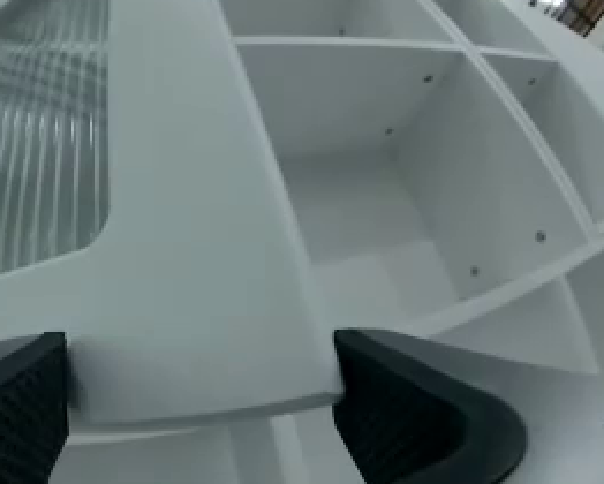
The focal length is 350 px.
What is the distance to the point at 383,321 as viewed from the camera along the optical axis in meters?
0.526

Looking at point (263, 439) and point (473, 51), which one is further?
point (473, 51)

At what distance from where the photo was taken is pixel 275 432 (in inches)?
8.30

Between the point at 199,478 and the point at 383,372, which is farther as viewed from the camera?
the point at 199,478

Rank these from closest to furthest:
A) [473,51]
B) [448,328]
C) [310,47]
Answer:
[448,328] < [310,47] < [473,51]

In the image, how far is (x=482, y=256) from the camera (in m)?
0.533

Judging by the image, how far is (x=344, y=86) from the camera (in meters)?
0.448

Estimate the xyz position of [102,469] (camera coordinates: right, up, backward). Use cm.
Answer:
(-20.3, -27.0, -33.0)

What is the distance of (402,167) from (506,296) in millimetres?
382

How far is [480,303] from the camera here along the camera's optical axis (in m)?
0.292

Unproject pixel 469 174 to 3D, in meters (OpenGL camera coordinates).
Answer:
(0.253, 0.093, -0.520)

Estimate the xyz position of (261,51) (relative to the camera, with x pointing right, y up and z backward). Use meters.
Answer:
(-0.036, 0.207, -0.345)

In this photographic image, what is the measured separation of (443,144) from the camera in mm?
545

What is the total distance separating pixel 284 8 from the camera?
60.1 centimetres

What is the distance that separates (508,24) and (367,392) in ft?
2.730

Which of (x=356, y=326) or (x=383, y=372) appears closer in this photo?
(x=383, y=372)

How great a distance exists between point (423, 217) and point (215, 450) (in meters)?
0.476

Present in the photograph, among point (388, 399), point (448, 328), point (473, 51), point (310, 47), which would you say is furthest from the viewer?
point (473, 51)

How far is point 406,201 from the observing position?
2.051 feet

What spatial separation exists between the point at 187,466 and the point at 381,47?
547 millimetres

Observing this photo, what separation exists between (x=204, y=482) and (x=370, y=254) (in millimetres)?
381

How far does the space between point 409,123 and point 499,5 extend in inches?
14.63

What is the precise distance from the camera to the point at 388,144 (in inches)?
24.98
